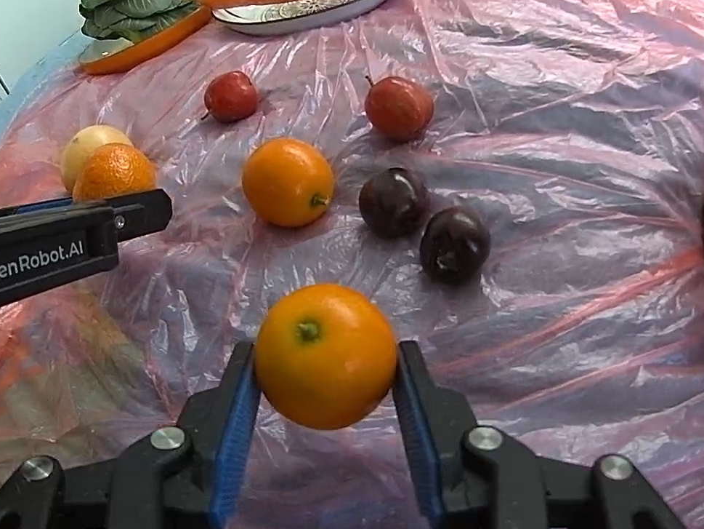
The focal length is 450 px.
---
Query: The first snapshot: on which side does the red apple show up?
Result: left
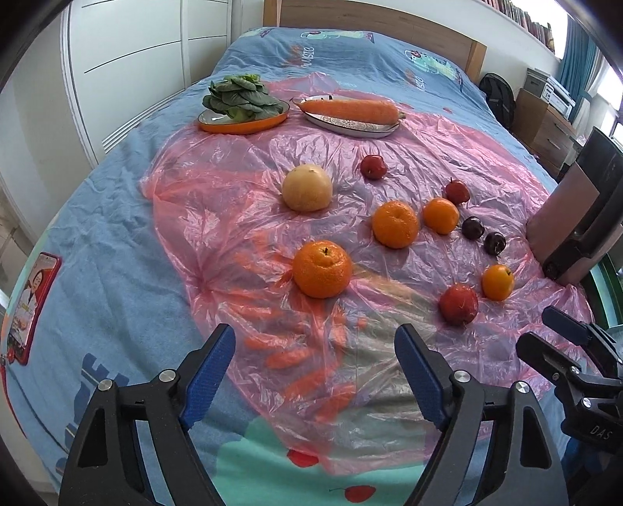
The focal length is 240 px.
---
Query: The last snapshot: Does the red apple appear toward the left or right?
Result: right
